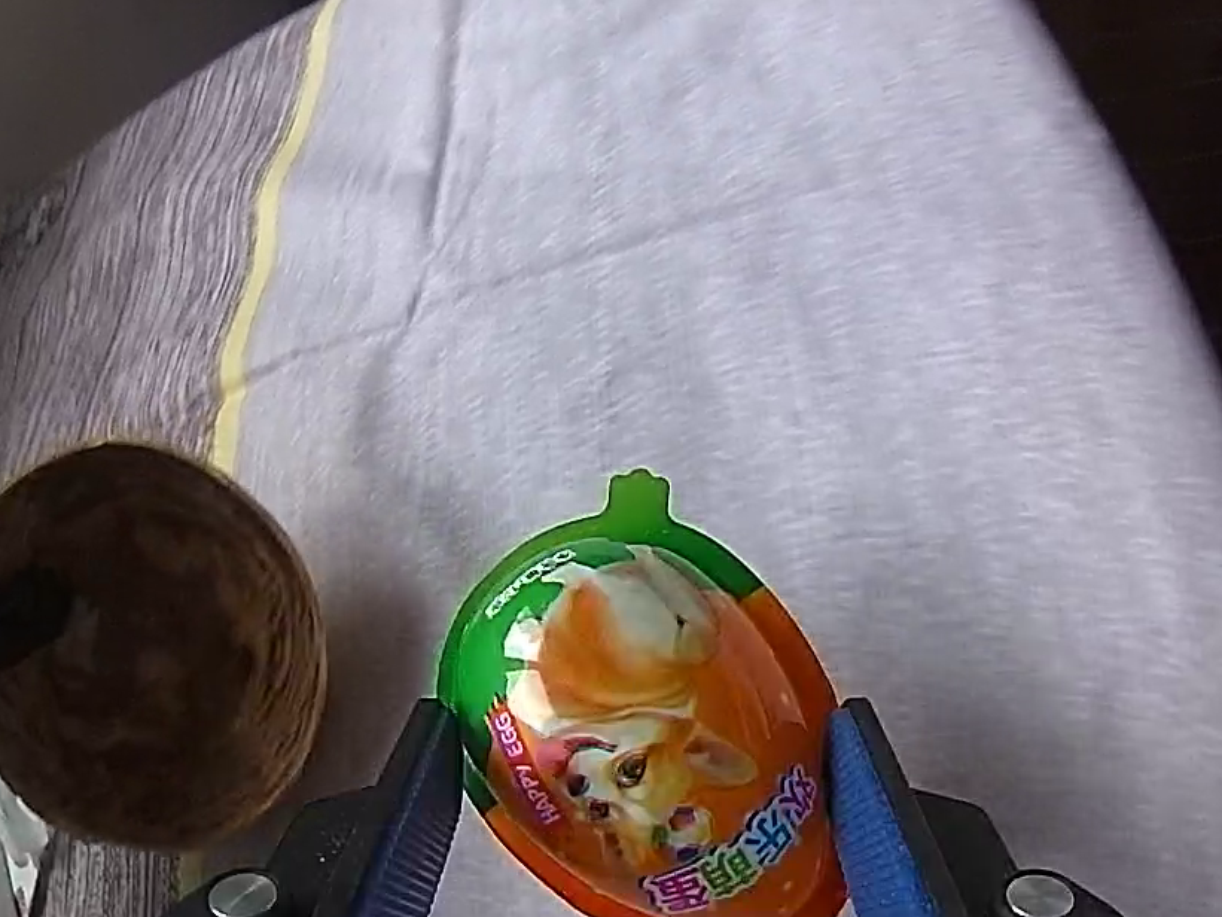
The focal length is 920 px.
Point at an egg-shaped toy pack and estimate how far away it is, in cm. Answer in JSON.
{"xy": [646, 727], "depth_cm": 11.0}
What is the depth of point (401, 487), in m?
0.225
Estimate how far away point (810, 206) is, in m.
0.214
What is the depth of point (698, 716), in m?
0.111
